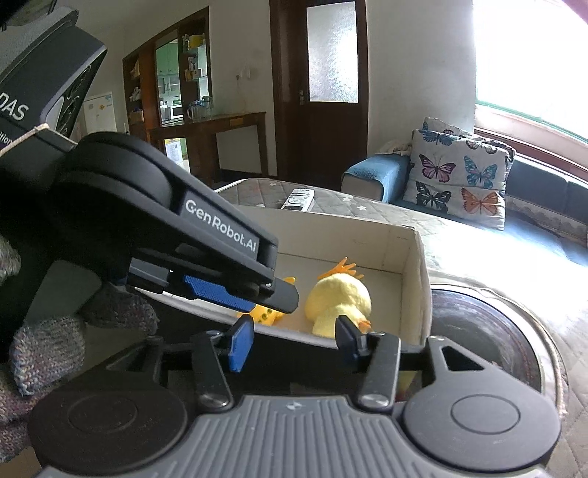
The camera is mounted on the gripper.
Need depth of the box at column 415, row 257 from the camera. Measure in cm. Answer: 27.0 centimetres.
Which would the camera see as farther away: the chick at column 340, row 298 or point column 510, row 304? Answer: Point column 510, row 304.
Could you estimate how far point column 208, row 166 is from the camera (cm)? Answer: 279.1 centimetres.
between point column 375, row 330 and point column 331, row 39 which is further from camera Answer: Point column 331, row 39.
Depth of point column 263, row 330 from the viewer (cm)? Answer: 18.4 centimetres.
Estimate how far from the lens point column 233, row 47 is. Measure in cm. Answer: 202.9 centimetres.
